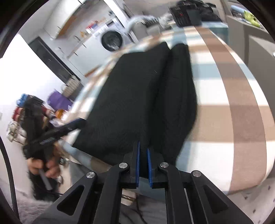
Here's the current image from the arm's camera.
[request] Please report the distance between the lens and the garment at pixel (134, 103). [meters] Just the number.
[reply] 0.195
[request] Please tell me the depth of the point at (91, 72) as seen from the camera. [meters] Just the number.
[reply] 2.633
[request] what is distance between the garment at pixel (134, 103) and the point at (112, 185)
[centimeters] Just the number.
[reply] 15.7
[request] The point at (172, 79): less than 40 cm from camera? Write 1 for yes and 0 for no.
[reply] 1
